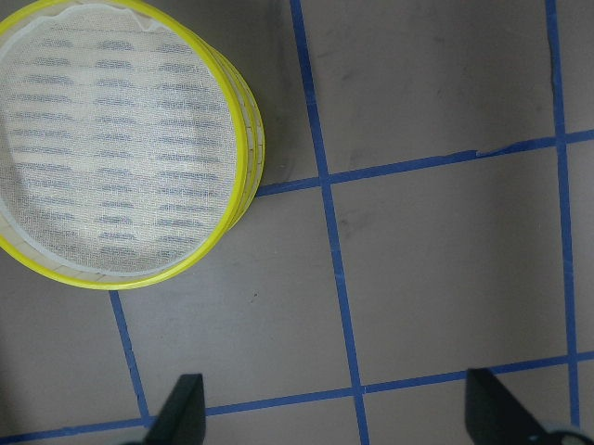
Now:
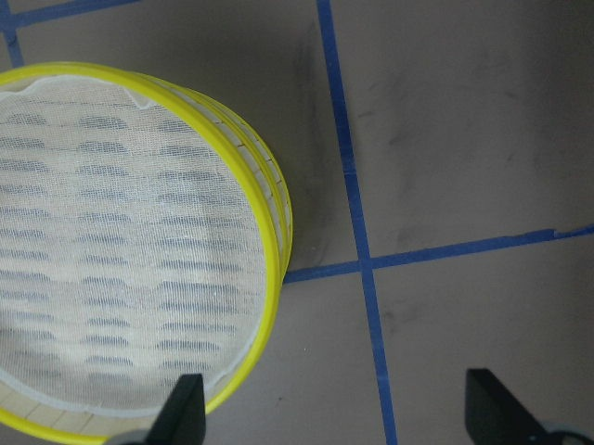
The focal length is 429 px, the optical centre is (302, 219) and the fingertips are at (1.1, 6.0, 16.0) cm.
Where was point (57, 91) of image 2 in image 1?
[81, 19]
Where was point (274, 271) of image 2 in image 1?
[243, 161]
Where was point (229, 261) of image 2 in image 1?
[211, 155]
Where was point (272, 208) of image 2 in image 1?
[244, 112]
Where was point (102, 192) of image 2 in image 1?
[114, 99]
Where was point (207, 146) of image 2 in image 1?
[195, 63]
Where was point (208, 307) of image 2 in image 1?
[195, 191]
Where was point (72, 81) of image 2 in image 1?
[94, 9]
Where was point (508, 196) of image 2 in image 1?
[438, 122]
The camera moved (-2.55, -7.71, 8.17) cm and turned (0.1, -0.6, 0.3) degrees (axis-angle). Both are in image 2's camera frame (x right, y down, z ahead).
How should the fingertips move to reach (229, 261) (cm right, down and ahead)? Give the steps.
Match in image 1: (211, 155)
Lens distortion: small
Corrected for the turn = (211, 155) rotated by (-0.1, 0.6, -0.3) degrees = (215, 156)
Disparity in y = 156 − 261 = -105 px
Pixels from centre = 156 − 219 = -63 px
Depth = (focal length × move down − pixels from centre × move ahead) ÷ disparity = (429 × (-7.71) − (-63) × 8.17) ÷ (-105) = (-3307.59 − (-514.71)) ÷ (-105) = -2792.88 ÷ (-105) = 26.6 cm
Right of the camera = (x − centre x) × depth ÷ focal length = (229 − 302) × 26.6 ÷ 429 = -4.5 cm
Down from the camera = (y − centre y) × depth ÷ focal length = (261 − 219) × 26.6 ÷ 429 = 2.6 cm
Offset = (right, down, depth) − fingertips = (-4.5, 2.6, 26.6) − (1.1, 6.0, 16.0) = (-5.6, -3.4, 10.6) cm
If I closed now, would that point be between the fingertips? no
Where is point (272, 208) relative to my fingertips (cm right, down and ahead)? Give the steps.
Match in image 1: (244, 112)
Lens distortion: small
Corrected for the turn = (244, 112) rotated by (-0.1, 0.6, -0.3) degrees = (248, 113)
Disparity in y = 113 − 208 = -95 px
Pixels from centre = 113 − 219 = -106 px
Depth = (focal length × move down − pixels from centre × move ahead) ÷ disparity = (429 × (-7.71) − (-106) × 8.17) ÷ (-95) = (-3307.59 − (-866.02)) ÷ (-95) = -2441.57 ÷ (-95) = 25.7 cm
Right of the camera = (x − centre x) × depth ÷ focal length = (272 − 302) × 25.7 ÷ 429 = -1.8 cm
Down from the camera = (y − centre y) × depth ÷ focal length = (208 − 219) × 25.7 ÷ 429 = -0.7 cm
Offset = (right, down, depth) − fingertips = (-1.8, -0.7, 25.7) − (1.1, 6.0, 16.0) = (-2.9, -6.7, 9.7) cm
If I closed now, would that point be between the fingertips? no
